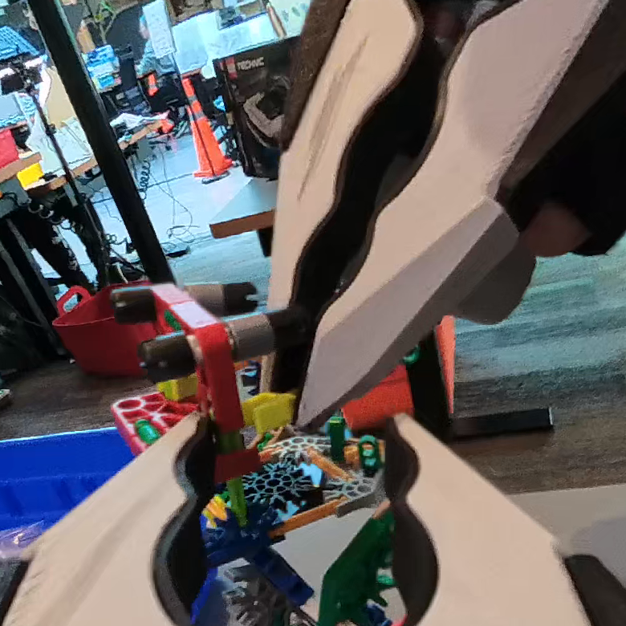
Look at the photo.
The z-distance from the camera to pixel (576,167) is 15 cm.
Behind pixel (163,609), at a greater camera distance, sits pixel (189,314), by 7 cm.
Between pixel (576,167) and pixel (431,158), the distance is 3 cm.
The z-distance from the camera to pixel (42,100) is 284 cm.
